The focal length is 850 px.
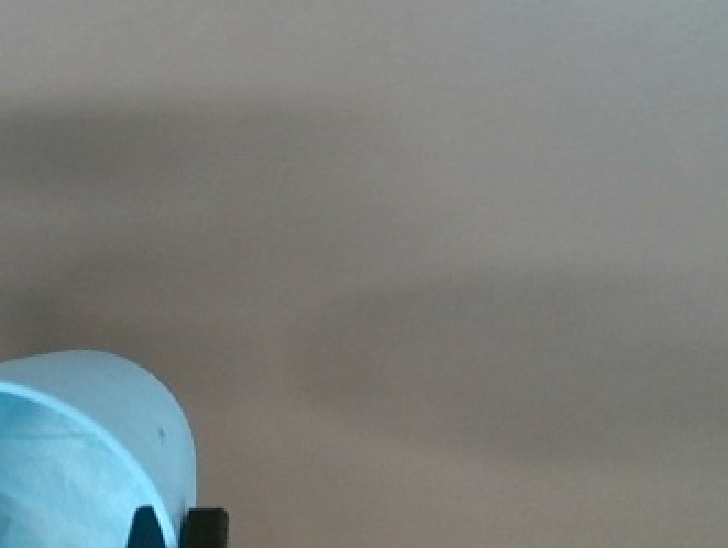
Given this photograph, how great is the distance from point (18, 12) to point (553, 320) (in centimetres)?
22.8

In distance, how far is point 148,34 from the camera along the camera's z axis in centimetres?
29.9

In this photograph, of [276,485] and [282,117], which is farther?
[276,485]

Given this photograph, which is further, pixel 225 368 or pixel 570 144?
pixel 225 368

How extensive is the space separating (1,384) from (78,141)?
17.0 cm

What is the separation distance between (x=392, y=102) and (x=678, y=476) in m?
0.18

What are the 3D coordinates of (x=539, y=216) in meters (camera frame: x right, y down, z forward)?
(0.061, -0.021, 0.315)

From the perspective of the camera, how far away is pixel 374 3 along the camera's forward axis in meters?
0.29

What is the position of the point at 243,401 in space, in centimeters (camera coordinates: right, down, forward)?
(-4.9, 5.1, 33.8)

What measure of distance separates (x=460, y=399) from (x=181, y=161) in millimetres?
139

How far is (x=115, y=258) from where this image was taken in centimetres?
32.2

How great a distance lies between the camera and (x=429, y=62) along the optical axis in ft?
0.99

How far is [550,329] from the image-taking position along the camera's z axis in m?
0.33

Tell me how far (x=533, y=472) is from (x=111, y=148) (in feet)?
0.67

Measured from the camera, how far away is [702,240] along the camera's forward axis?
0.32 metres

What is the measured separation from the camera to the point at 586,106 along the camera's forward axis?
0.30 m

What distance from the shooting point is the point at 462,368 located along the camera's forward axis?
1.089 feet

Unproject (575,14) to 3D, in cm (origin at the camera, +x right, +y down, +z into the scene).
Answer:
(7.0, -8.8, 29.6)

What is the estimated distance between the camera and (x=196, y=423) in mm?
341

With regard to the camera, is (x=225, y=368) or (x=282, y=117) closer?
(x=282, y=117)

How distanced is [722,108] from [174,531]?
9.51 inches
